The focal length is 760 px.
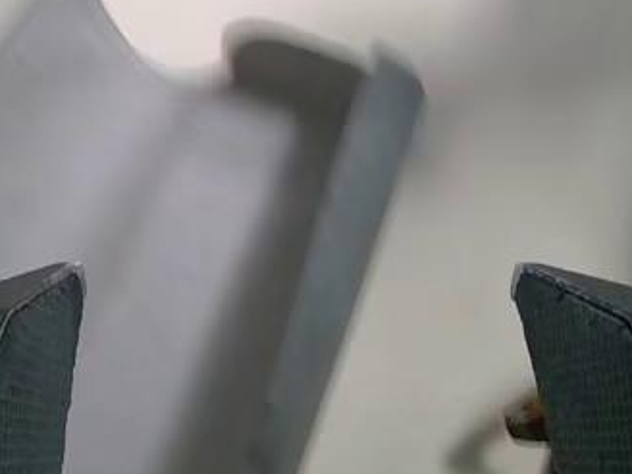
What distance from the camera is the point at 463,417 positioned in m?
0.180

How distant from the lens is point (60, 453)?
0.294 feet

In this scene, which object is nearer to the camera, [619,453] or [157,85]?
[619,453]

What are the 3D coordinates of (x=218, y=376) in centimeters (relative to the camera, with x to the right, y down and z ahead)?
(-2.3, 3.3, 17.9)

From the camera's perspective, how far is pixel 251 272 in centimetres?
19.7

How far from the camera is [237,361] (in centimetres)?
18.2

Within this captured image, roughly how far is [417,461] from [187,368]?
2.21 inches

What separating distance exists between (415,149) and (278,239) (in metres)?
0.052

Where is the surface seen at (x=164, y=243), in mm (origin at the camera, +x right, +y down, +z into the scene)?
(-40, 2, 200)

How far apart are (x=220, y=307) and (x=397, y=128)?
62 millimetres

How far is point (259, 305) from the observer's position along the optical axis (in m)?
0.191

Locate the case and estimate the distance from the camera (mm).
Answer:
(133, 278), 193 mm

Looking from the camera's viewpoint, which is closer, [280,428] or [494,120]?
[280,428]

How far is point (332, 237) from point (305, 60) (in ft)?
0.214

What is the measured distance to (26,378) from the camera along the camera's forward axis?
7.7cm

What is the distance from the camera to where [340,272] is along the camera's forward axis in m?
0.164

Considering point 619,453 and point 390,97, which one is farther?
point 390,97

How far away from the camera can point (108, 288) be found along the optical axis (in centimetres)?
19.0
